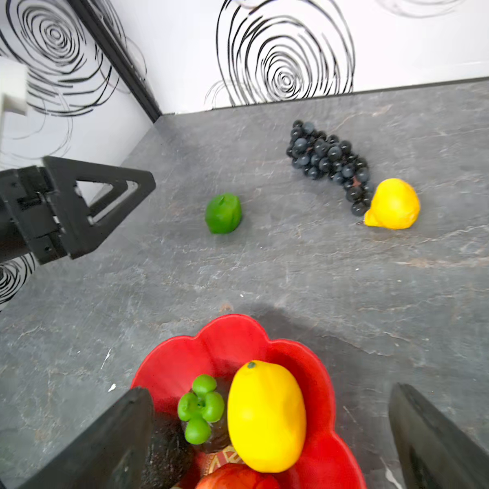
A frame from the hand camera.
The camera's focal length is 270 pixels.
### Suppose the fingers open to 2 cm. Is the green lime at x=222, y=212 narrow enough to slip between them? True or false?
False.

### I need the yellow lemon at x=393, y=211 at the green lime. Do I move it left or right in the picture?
Left.

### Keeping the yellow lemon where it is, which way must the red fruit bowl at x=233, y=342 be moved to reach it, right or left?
Right.

